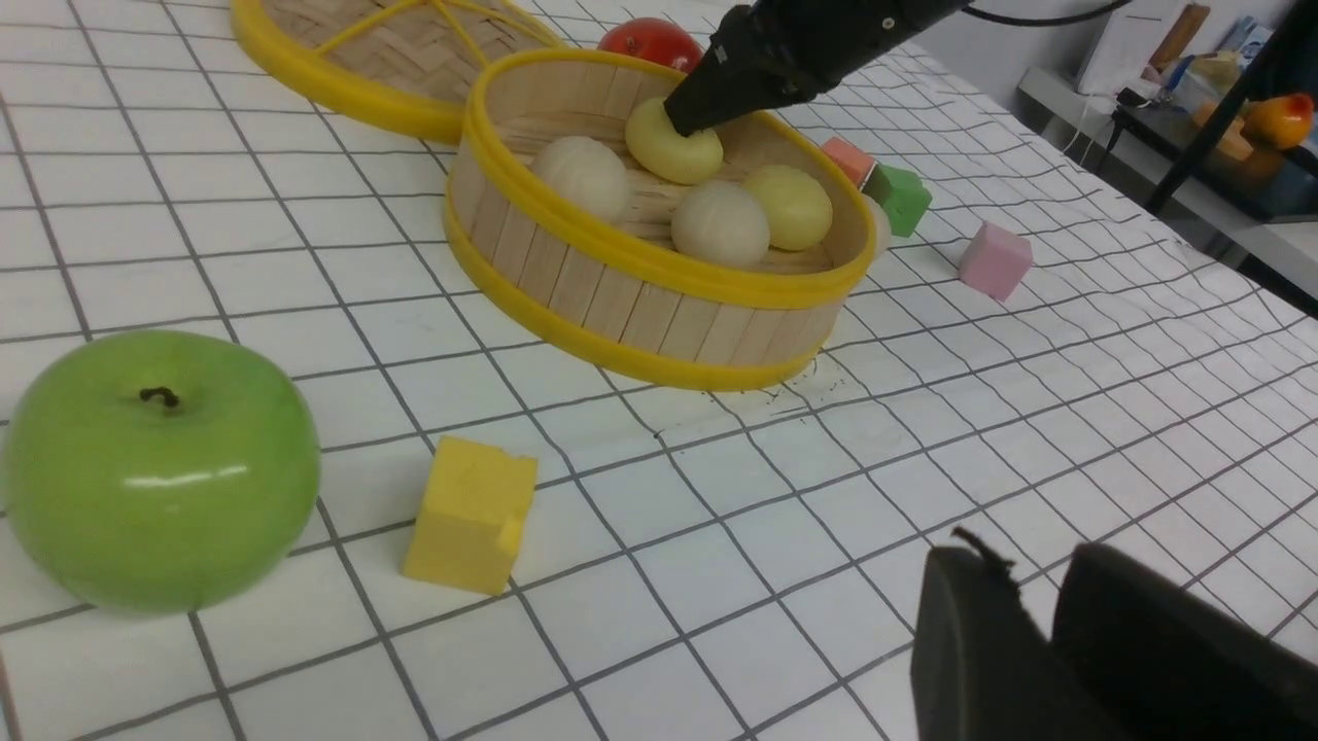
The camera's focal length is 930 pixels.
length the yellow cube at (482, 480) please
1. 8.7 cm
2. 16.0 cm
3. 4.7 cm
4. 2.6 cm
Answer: 3
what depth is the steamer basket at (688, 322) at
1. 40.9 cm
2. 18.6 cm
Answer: 1
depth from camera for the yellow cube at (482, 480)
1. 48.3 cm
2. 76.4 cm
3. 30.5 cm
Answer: 3
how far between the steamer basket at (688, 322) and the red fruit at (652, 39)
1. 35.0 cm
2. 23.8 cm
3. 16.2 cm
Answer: 2
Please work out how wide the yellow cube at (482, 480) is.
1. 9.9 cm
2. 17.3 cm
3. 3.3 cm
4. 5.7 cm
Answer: 3
